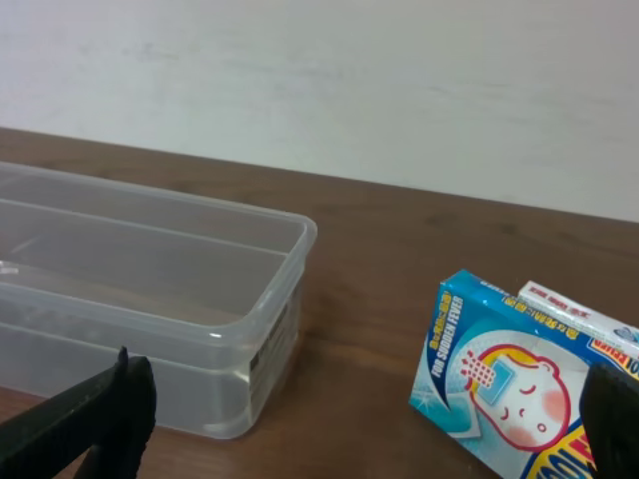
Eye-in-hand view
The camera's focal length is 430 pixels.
Operator: Tell me the gap between the fingertips and the container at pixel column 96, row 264. (in m) Round it.
Robot: About 0.35 m
